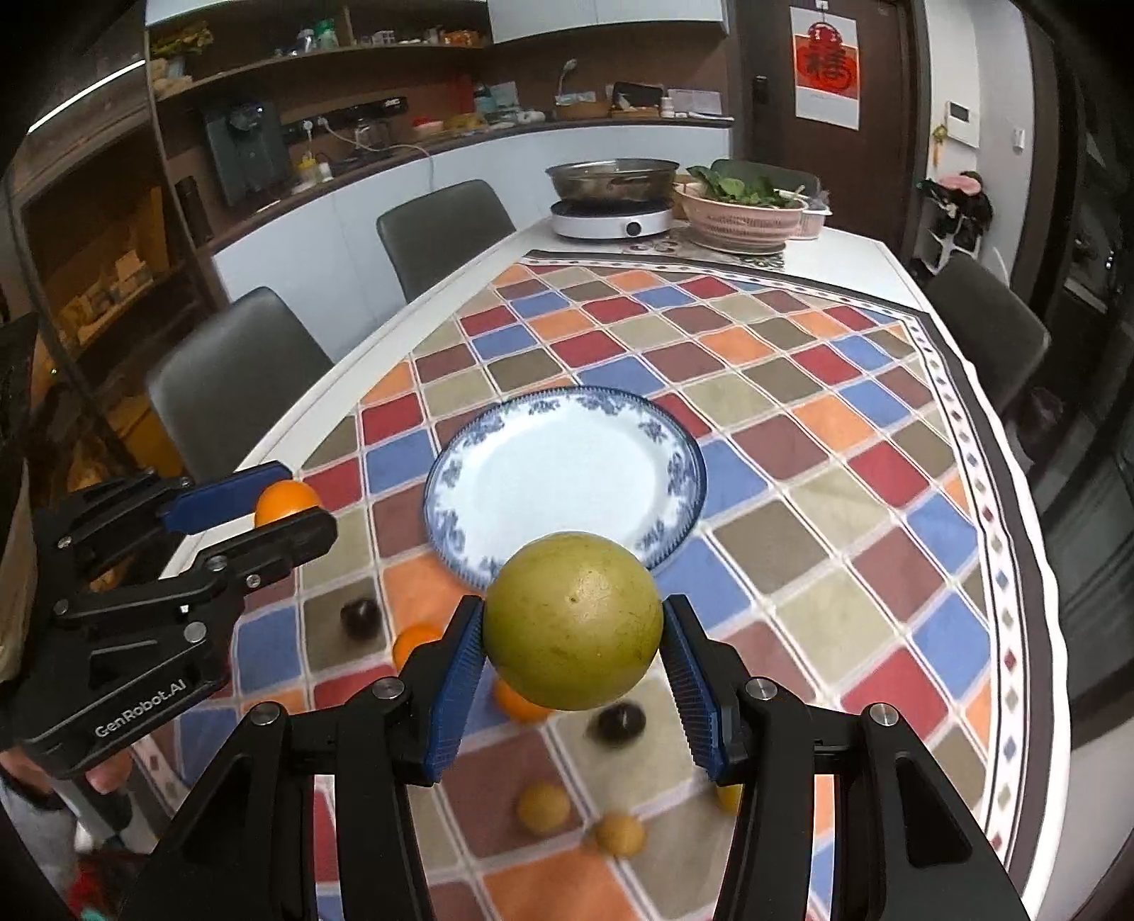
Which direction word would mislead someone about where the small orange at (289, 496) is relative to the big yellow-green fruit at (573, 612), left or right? right
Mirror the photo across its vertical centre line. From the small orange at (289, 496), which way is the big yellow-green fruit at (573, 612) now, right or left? left
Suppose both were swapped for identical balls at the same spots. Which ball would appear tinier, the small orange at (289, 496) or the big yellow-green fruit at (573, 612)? the small orange
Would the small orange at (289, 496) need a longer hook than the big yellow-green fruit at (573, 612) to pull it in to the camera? yes
